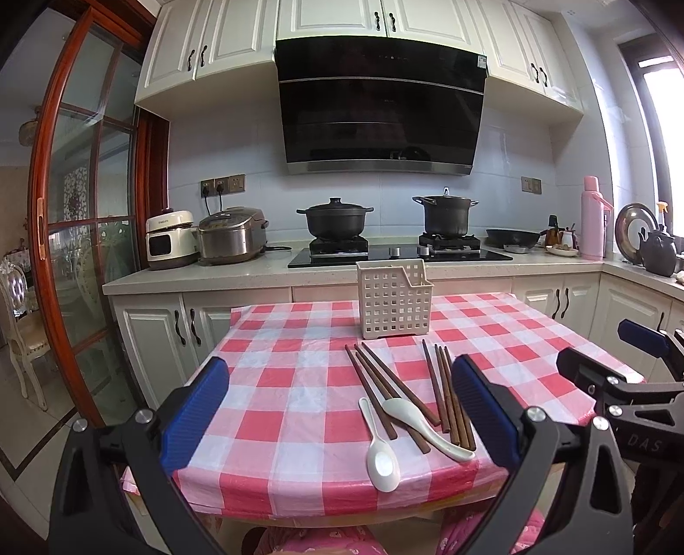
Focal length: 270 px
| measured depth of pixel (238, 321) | 66.9 cm |
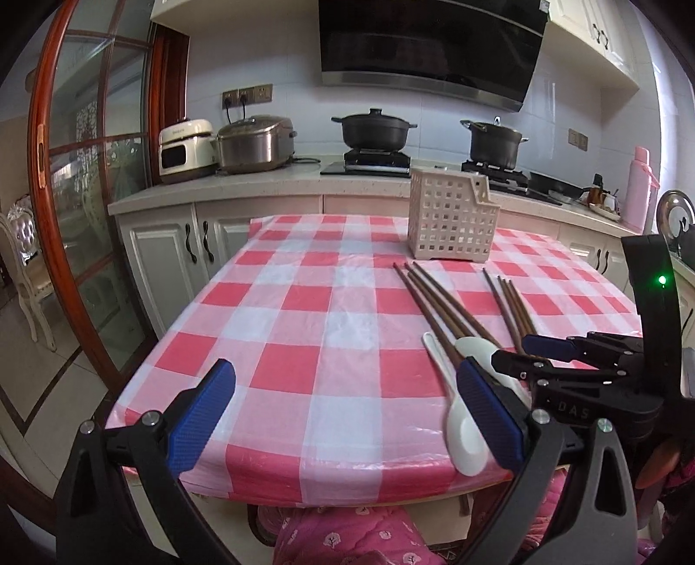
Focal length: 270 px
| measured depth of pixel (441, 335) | 26.4 cm |
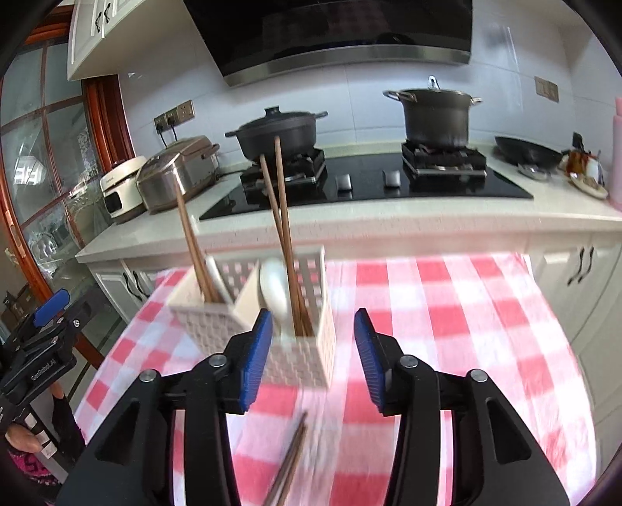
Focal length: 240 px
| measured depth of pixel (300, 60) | 61.5 cm |
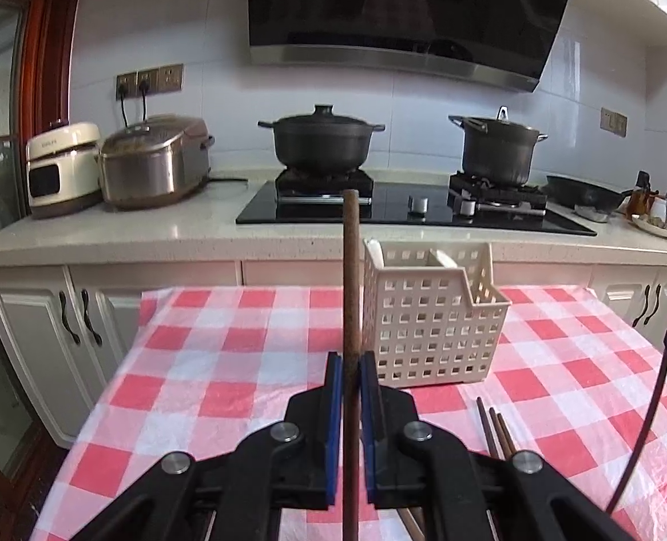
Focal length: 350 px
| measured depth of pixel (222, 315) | 51.2 cm |
